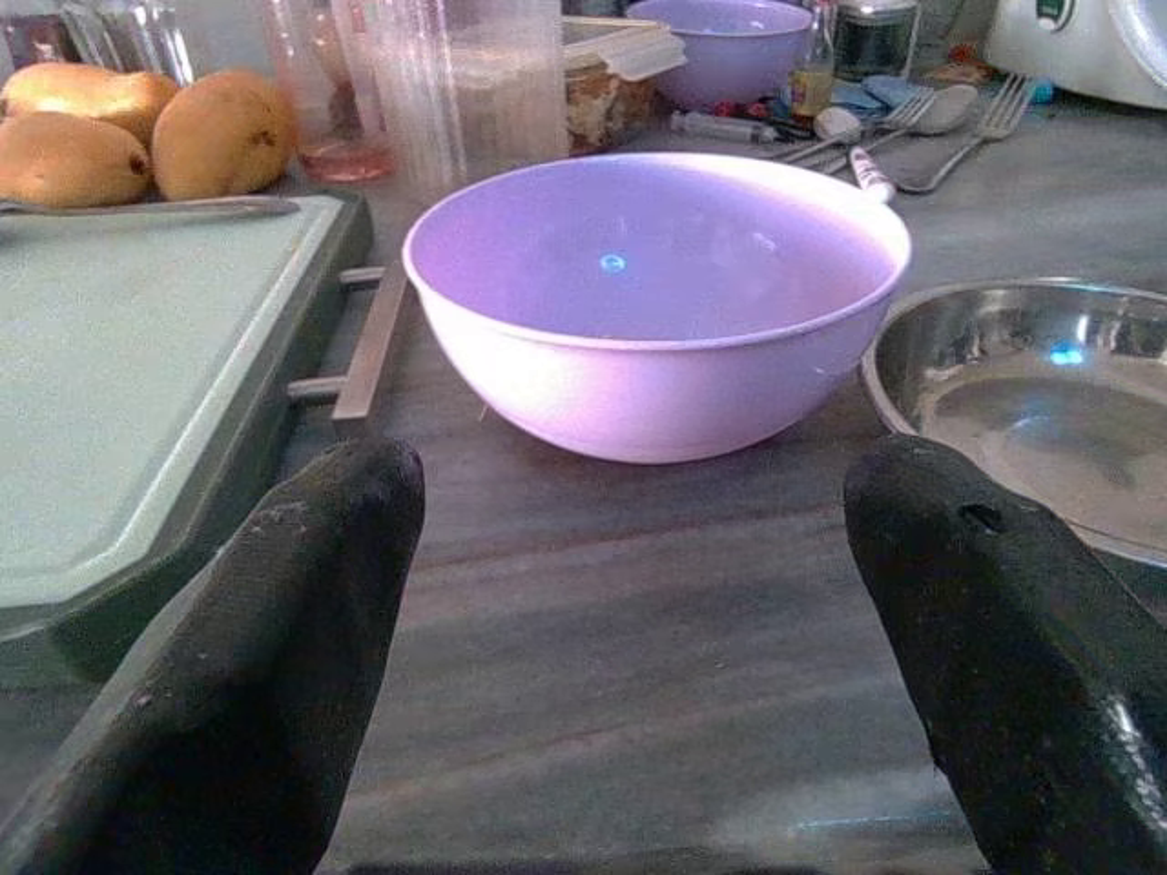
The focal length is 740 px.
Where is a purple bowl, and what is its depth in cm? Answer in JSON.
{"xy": [648, 301], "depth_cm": 25.3}
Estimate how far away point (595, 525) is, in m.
0.197
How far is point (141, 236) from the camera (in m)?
0.336
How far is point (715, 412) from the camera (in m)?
0.171
